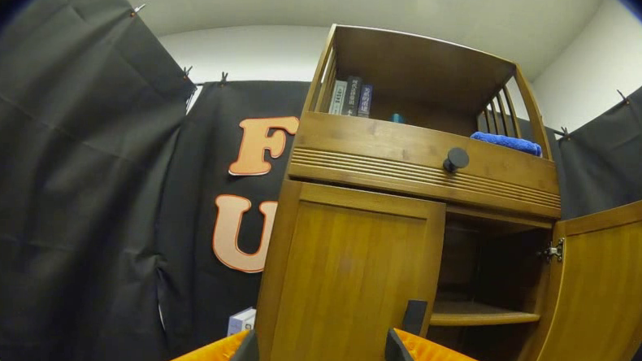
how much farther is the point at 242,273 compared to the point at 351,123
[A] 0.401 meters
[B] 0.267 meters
A
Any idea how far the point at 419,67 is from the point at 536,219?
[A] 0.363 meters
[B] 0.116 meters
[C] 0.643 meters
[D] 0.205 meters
C
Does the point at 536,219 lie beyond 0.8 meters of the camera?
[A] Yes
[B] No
B
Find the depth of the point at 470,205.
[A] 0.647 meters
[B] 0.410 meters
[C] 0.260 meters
B
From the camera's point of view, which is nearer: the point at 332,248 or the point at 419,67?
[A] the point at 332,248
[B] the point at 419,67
A
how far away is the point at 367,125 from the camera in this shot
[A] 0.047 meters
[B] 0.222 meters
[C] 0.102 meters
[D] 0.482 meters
D
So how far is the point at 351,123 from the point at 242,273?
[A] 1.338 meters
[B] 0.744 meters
B
